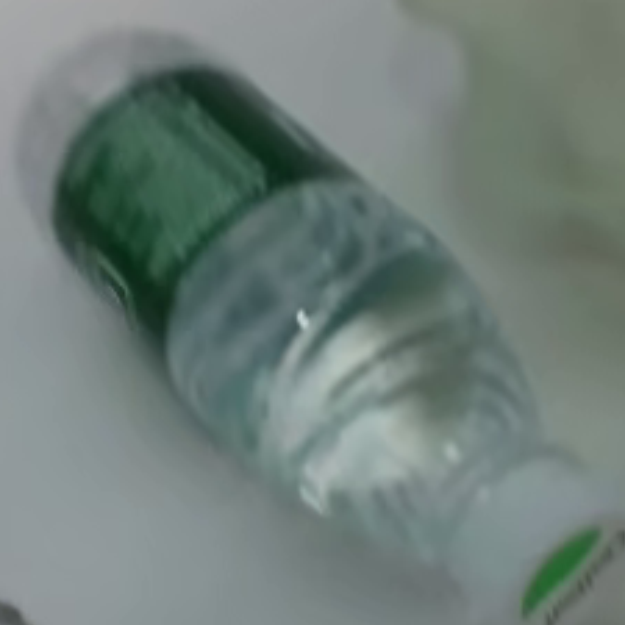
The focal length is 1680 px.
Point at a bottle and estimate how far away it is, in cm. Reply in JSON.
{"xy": [340, 354], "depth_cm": 31.9}
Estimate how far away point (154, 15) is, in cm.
49.2
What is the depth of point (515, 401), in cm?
31.4
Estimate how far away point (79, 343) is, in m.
0.40
